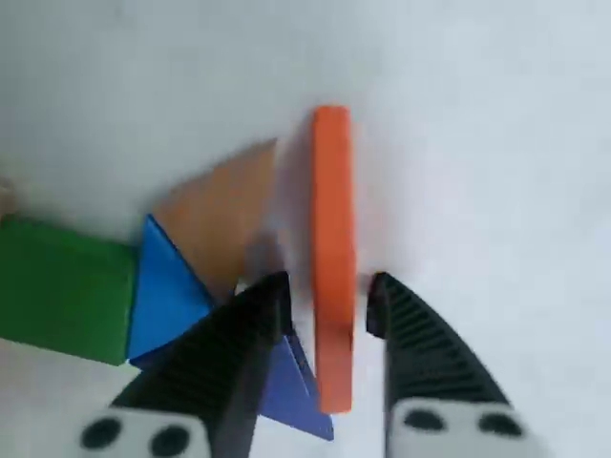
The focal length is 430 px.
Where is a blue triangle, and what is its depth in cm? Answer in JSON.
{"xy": [173, 301], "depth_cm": 12.7}
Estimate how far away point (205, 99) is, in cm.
11.0
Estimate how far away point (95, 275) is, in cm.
12.2
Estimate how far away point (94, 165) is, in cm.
11.7
